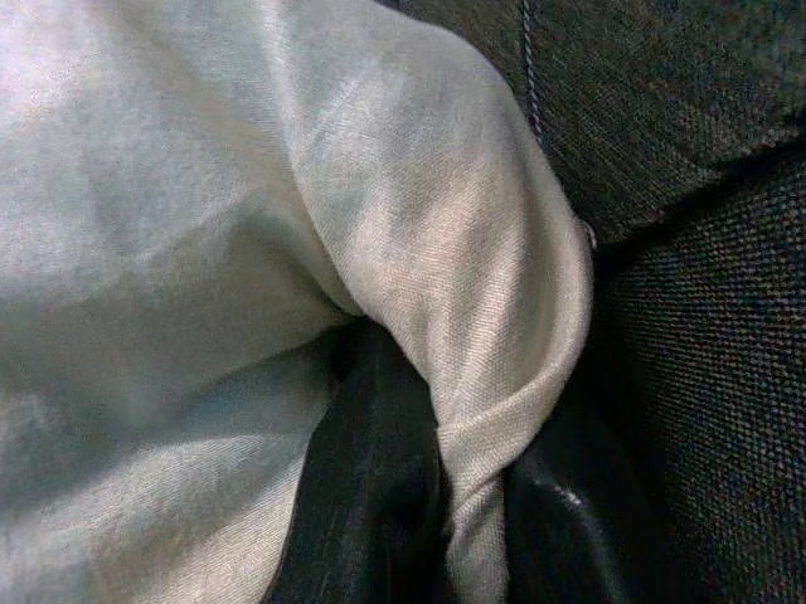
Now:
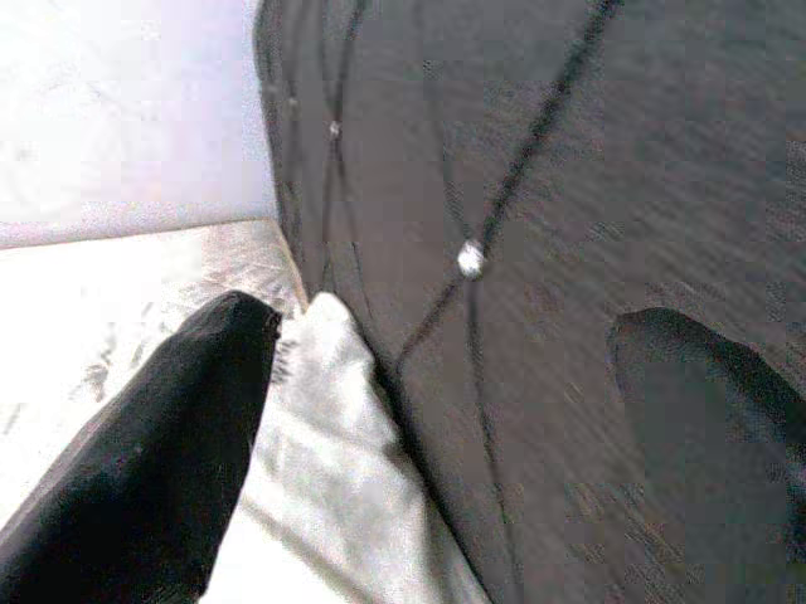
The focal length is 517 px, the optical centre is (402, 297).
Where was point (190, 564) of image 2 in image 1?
on the gripper
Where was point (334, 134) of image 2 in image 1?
out of view
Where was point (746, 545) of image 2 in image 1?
on the gripper
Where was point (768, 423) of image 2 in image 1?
on the gripper
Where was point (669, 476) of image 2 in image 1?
on the gripper
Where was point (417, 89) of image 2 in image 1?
out of view
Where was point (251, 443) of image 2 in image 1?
on the gripper
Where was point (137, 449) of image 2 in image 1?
on the gripper
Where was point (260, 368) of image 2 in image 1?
on the gripper
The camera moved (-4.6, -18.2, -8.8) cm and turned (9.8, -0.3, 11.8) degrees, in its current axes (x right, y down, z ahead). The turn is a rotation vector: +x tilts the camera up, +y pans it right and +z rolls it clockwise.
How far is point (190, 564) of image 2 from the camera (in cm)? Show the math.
Same point in image 1: it moves with the camera, so can't triangulate
Depth by eye ≈ 6.6 cm
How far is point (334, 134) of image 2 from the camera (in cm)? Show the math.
Same point in image 1: out of view, so can't triangulate
Depth by eye ≈ 51.8 cm
